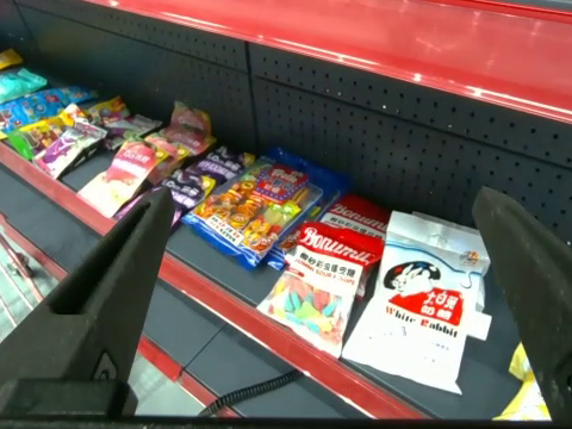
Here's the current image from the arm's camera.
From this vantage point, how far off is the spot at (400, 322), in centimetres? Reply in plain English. In this image, the depth of the spot at (400, 322) is roughly 46.9 centimetres.
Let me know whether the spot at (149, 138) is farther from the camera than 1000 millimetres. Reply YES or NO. NO
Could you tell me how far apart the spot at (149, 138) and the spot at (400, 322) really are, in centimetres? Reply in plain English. Between the spot at (149, 138) and the spot at (400, 322), the distance is 61.2 centimetres.
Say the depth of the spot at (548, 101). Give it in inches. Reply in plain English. Relative to the camera, the spot at (548, 101) sits at a depth of 6.4 inches.
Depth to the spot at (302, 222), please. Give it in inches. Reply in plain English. The camera is separated from the spot at (302, 222) by 24.7 inches.
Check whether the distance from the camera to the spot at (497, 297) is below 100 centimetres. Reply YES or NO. YES
